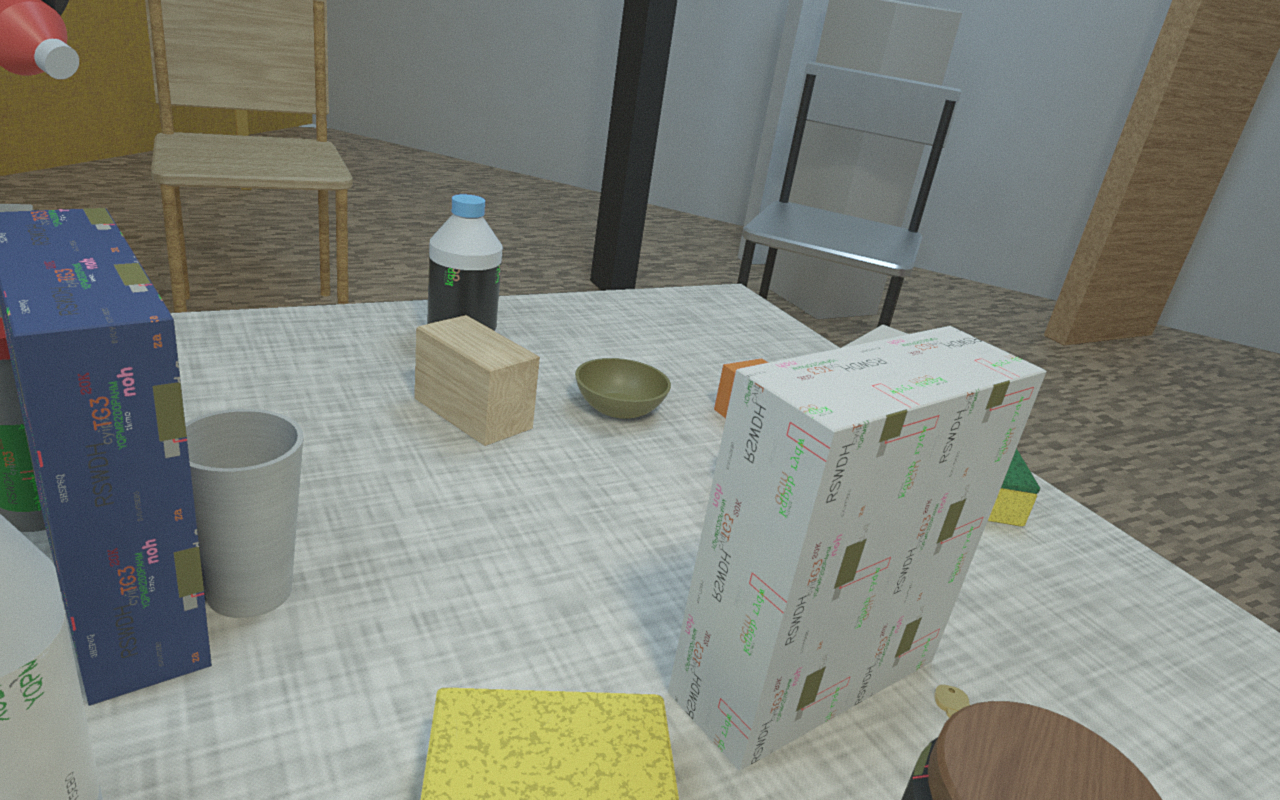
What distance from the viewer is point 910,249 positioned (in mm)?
2295

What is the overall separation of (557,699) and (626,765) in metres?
0.049

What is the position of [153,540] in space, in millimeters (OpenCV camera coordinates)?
(-228, 66, 408)

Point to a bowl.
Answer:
(622, 386)

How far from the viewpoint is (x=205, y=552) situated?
1.541 feet

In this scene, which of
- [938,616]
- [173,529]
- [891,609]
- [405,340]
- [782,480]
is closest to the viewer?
[782,480]

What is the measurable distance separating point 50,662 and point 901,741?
1.336 ft

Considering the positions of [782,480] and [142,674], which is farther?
[142,674]

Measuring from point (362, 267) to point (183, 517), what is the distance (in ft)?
8.592

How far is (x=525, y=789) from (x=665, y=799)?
2.41 inches

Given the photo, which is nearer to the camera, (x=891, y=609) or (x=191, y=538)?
(x=191, y=538)

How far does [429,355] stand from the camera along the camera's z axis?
71.2cm

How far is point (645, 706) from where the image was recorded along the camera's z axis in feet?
1.398

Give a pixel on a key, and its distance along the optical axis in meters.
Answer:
[950, 699], 0.511 meters

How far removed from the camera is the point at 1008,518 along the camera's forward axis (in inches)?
27.46

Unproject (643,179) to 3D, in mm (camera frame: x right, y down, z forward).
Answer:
(11, -711, 2803)

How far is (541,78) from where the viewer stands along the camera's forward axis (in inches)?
161.55

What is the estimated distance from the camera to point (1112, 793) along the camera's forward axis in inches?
11.92

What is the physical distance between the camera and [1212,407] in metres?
2.855
